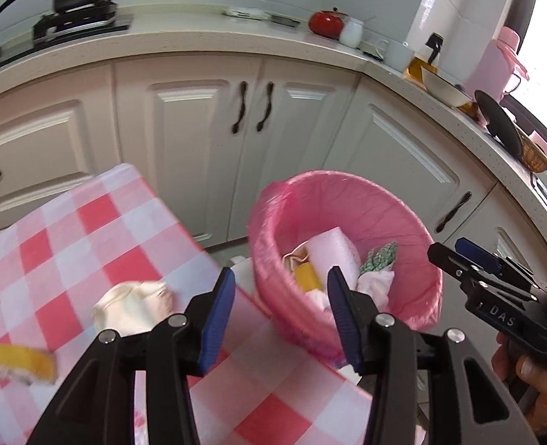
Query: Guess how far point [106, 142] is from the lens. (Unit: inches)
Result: 15.6 inches
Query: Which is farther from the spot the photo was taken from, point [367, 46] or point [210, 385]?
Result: Point [367, 46]
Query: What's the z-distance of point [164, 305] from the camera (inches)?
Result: 7.6 inches
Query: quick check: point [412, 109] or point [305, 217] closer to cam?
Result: Point [305, 217]
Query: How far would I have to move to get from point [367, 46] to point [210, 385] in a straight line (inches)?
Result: 38.8 inches
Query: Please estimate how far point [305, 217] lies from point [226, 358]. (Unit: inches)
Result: 9.2 inches
